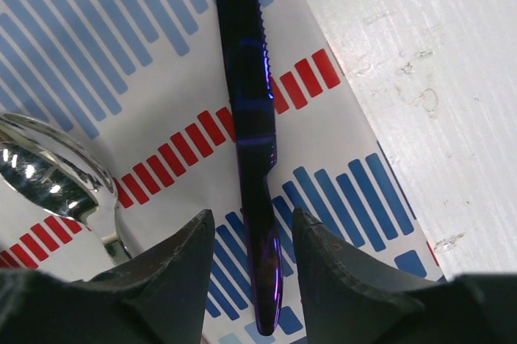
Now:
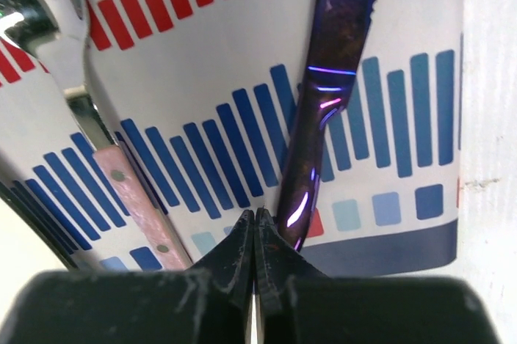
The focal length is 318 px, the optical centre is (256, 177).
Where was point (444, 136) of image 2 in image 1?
[398, 212]
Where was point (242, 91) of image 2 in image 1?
[232, 213]
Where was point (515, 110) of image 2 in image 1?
[446, 180]
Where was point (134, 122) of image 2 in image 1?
hidden
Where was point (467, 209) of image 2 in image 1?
[449, 265]
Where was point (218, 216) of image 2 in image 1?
[237, 316]
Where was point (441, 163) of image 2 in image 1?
[405, 233]
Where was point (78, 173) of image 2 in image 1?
hidden
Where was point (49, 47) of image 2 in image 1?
[92, 215]
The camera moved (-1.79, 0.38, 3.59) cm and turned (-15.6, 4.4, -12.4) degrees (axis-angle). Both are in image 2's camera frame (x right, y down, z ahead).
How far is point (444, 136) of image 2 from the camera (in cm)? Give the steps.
In image 1: (398, 212)
Lens distortion: small
With the camera's turn undone = (398, 212) rotated by (15.6, -4.4, 12.4) degrees = (368, 152)
Disparity in x = 368 - 444 = -76 px
Pixels from centre = 368 - 256 = 112 px
Depth = (focal length · move right - pixels from centre · move ahead) / disparity = (318 · (-1.79) - 112 · 3.59) / (-76) = (-569.22 - 402.08) / (-76) = -971.3 / (-76) = 12.8 cm
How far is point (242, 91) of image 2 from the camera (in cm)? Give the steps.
In image 1: (232, 213)
Lens distortion: small
With the camera's turn undone = (232, 213) rotated by (15.6, -4.4, 12.4) degrees = (209, 118)
Disparity in x = 209 - 242 = -33 px
Pixels from centre = 209 - 256 = -47 px
Depth = (focal length · move right - pixels from centre · move ahead) / disparity = (318 · (-1.79) - (-47) · 3.59) / (-33) = (-569.22 - (-168.73)) / (-33) = -400.49 / (-33) = 12.1 cm
